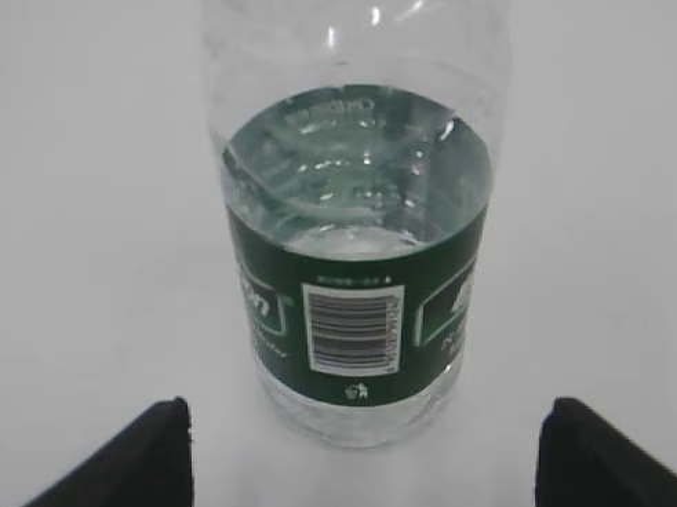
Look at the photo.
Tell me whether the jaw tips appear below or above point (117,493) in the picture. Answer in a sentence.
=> The jaw tips appear above point (117,493) in the picture.
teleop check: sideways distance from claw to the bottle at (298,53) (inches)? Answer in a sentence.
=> The sideways correction needed to align the end effector with the bottle at (298,53) is 1.0 inches left.
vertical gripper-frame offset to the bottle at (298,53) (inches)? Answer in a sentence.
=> The up/down offset of the bottle at (298,53) from the tool axis, in the end effector's frame, is 1.5 inches up.
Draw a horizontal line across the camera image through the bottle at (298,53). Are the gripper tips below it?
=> Yes.
